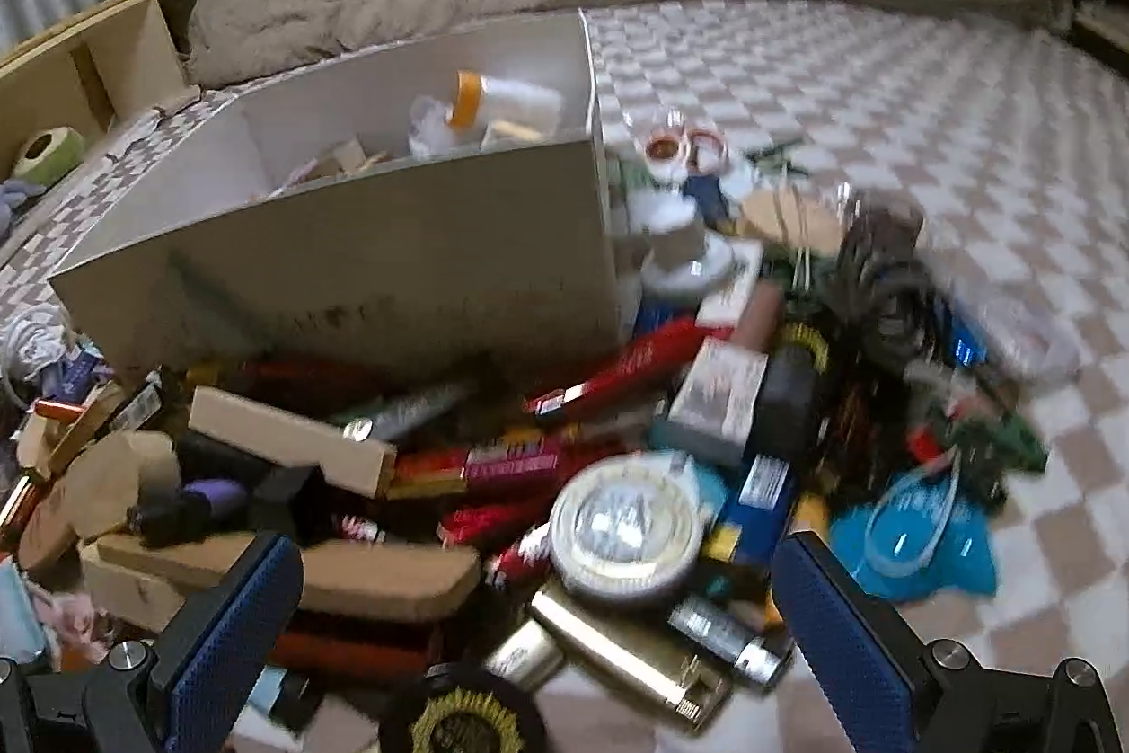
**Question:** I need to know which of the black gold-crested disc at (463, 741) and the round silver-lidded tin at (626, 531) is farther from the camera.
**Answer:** the round silver-lidded tin

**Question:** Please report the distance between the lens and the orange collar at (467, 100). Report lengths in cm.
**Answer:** ~35.0 centimeters

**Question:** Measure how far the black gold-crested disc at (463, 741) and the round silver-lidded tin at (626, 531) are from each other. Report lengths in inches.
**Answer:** ~3.3 inches

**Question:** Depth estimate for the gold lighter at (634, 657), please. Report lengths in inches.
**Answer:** ~6.2 inches

